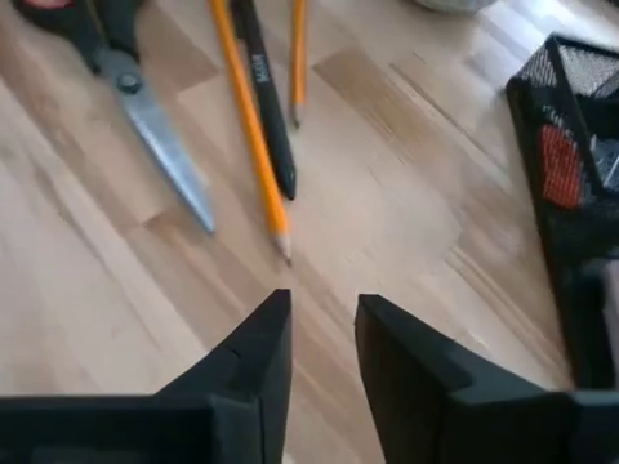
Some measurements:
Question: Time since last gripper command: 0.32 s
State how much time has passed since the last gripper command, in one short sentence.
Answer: It has been 0.32 s since the last gripper command.

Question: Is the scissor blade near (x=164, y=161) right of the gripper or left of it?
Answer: left

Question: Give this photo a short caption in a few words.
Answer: Gripper above a desk with stationery

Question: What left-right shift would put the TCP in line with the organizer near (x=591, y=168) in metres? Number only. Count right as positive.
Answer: 0.133

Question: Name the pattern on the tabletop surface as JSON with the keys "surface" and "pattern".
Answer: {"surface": "tabletop", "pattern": "wood grain planks"}

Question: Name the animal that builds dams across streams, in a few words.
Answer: The beaver

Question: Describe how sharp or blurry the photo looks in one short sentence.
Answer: The photo looks somewhat soft and blurry.

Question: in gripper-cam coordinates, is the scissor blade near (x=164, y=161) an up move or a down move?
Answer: up

